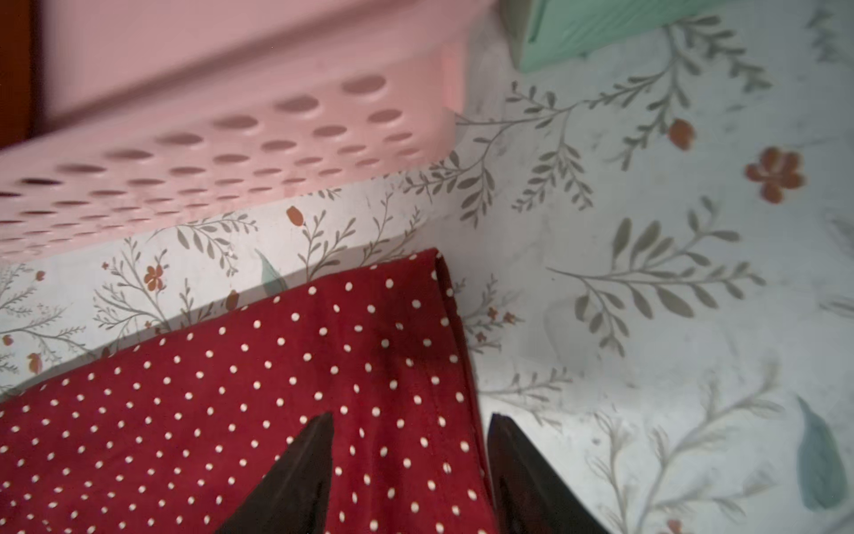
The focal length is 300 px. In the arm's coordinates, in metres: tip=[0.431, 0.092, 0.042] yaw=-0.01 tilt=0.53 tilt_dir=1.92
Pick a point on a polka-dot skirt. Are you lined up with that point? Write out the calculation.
Polka-dot skirt: at (143, 442)
Going straight down, the gripper lands at: (432, 396)
Offset right in the image ≈ -0.151 m
Offset up in the image ≈ -0.036 m
Image right, in the arm's axes = (cos(yaw), sin(yaw)) = (cos(-0.01), sin(-0.01)) = (1.000, -0.010)
Image up, in the arm's axes = (-sin(yaw), cos(yaw)) = (0.010, 1.000)
Move = offset right × image right + offset up × image up = -0.151 × (1.000, -0.010) + (-0.036) × (0.010, 1.000) = (-0.151, -0.034) m
New position = tip + move = (0.431, 0.092) + (-0.151, -0.034) = (0.280, 0.058) m
Distance to move = √((-0.151)² + (-0.034)²) = 0.155 m
Lined up (within 0.02 m)? 0.155 ≥ 0.02, so no
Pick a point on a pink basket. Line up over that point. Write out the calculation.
Pink basket: at (143, 162)
Going straight down, the gripper lands at: (432, 396)
Offset right in the image ≈ -0.063 m
Offset up in the image ≈ 0.072 m
Image right, in the arm's axes = (cos(yaw), sin(yaw)) = (cos(-0.01), sin(-0.01)) = (1.000, -0.010)
Image up, in the arm's axes = (-sin(yaw), cos(yaw)) = (0.010, 1.000)
Move = offset right × image right + offset up × image up = -0.063 × (1.000, -0.010) + 0.072 × (0.010, 1.000) = (-0.062, 0.073) m
New position = tip + move = (0.431, 0.092) + (-0.062, 0.073) = (0.369, 0.165) m
Distance to move = √((-0.062)² + 0.073²) = 0.096 m
Lined up already (within 0.02 m)? 0.096 ≥ 0.02, so no
